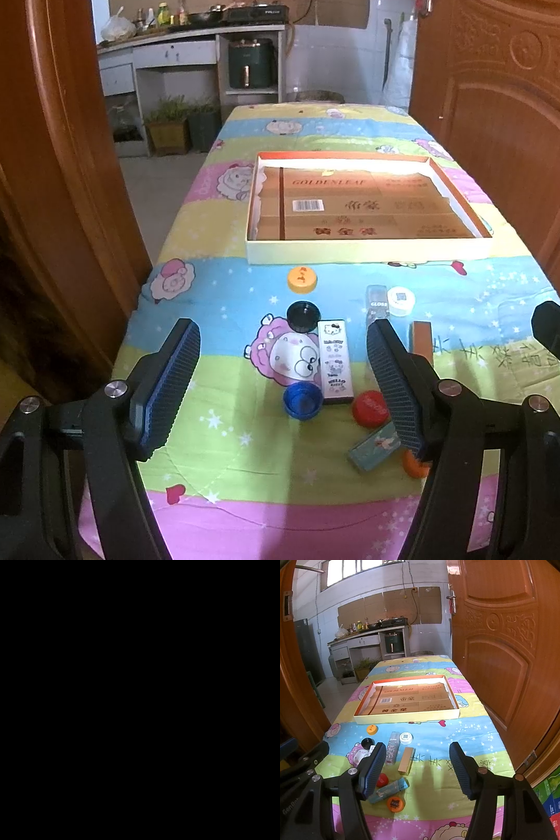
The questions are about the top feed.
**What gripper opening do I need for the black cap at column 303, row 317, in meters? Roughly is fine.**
My estimate is 0.03m.

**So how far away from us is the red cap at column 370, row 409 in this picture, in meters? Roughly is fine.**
Approximately 0.21m.

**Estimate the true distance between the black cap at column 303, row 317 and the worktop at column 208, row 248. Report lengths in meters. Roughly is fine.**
Approximately 0.15m.

